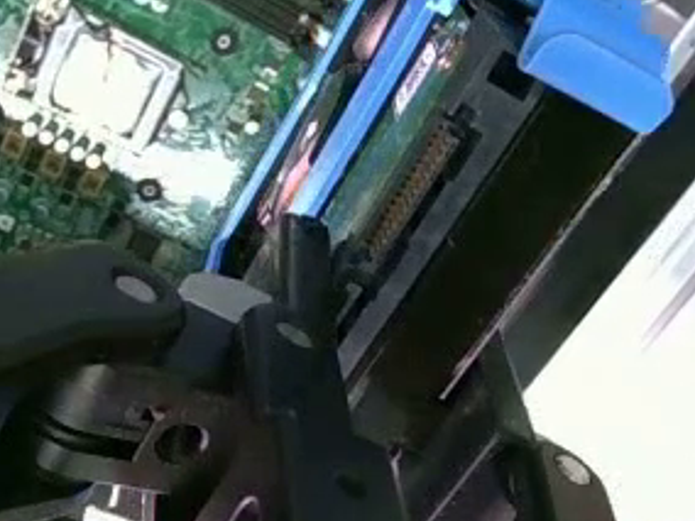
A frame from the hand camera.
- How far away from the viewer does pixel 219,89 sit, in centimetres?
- 41.8 cm
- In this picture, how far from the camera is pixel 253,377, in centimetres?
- 10.5 cm
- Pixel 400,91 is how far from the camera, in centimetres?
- 14.7 cm
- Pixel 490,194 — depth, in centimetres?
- 12.8 cm
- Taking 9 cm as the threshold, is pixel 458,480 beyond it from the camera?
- yes
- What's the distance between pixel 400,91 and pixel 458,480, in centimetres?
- 5.7 cm
